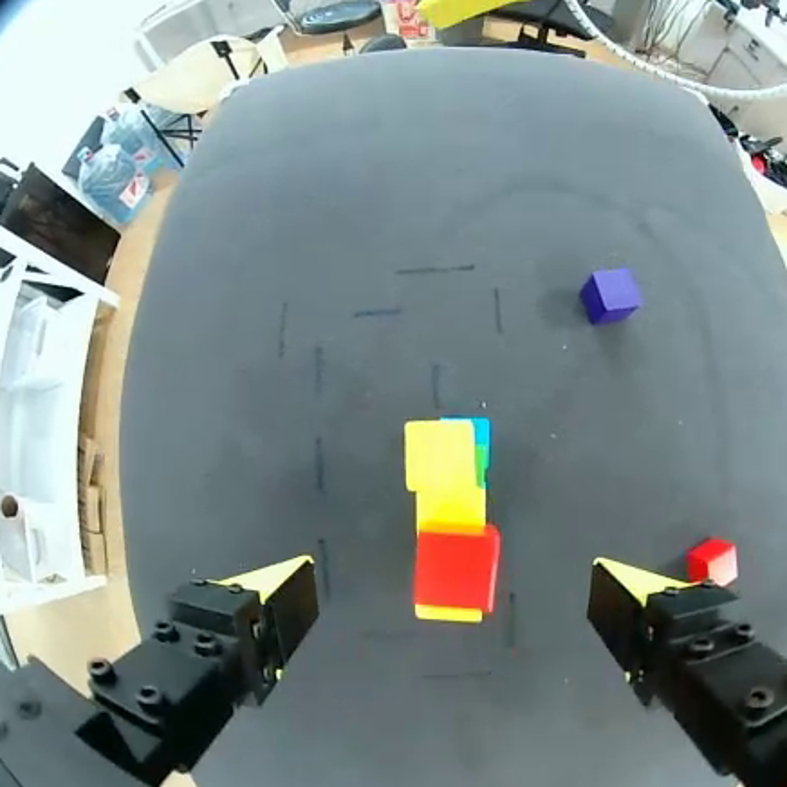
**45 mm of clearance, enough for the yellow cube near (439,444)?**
Yep

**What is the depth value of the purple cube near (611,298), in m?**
Its depth is about 0.234 m.

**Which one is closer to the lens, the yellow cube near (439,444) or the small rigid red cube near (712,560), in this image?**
It looks like the yellow cube is nearer.

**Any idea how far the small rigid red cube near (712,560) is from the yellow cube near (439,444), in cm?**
Approximately 21.9 cm.

